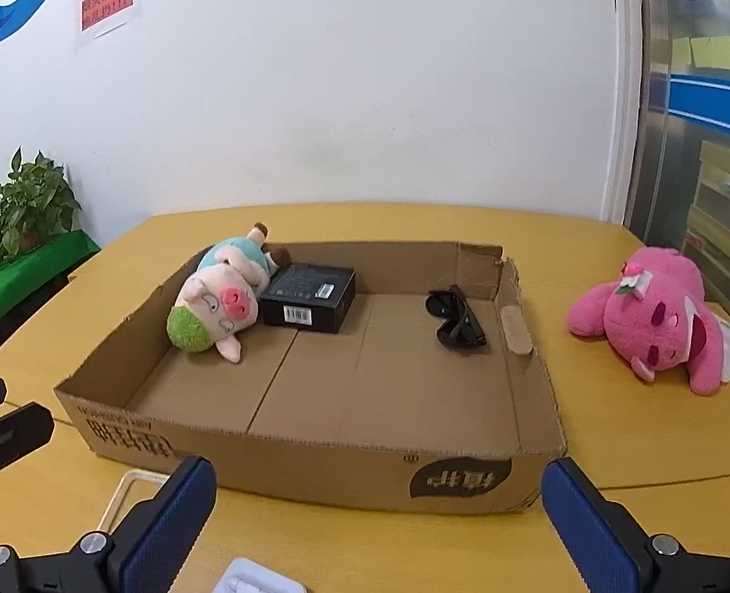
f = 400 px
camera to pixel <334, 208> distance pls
954 millimetres
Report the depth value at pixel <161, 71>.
852 millimetres
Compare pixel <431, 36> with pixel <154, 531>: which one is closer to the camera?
Pixel <154, 531>
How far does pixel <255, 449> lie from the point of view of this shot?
249 millimetres
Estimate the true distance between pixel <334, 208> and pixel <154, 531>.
927 millimetres
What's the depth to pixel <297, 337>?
477 millimetres
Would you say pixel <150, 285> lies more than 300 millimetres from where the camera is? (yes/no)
Yes
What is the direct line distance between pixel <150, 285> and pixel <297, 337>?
364 millimetres
